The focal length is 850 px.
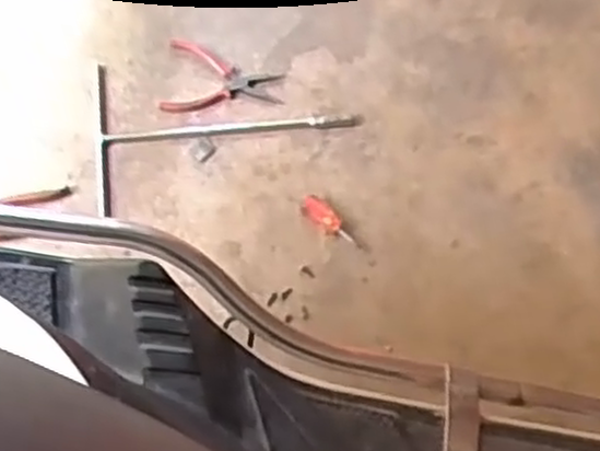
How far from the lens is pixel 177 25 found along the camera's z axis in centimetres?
109.8

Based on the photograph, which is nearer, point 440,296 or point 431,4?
point 440,296

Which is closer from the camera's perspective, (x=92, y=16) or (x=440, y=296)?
(x=440, y=296)

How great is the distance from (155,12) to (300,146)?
0.862 feet

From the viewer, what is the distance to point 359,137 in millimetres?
1044

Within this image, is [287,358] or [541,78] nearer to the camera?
[287,358]

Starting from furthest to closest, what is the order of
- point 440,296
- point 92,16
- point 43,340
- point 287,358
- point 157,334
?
point 92,16
point 440,296
point 287,358
point 157,334
point 43,340

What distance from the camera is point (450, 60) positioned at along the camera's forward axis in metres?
1.081

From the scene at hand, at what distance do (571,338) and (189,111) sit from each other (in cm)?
52.1

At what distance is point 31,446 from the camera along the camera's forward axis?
9.28 inches

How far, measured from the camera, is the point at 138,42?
3.551 ft

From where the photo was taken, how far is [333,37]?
1.078 metres

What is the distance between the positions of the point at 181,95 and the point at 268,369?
54.0cm

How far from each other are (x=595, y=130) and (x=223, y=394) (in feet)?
2.339

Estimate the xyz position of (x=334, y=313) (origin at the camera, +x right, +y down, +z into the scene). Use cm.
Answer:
(4.0, 10.0, 97.1)

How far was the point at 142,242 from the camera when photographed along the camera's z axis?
617 millimetres

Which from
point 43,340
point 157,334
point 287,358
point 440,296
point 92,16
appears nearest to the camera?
point 43,340

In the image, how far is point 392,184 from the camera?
1023mm

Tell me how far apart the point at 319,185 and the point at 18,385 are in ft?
2.520

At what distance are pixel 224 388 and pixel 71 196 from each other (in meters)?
0.519

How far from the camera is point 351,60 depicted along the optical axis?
3.534 feet

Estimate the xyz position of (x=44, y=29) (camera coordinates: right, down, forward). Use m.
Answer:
(-0.321, -0.247, 1.066)

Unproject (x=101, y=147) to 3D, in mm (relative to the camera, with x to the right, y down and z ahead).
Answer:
(-241, -95, 1029)
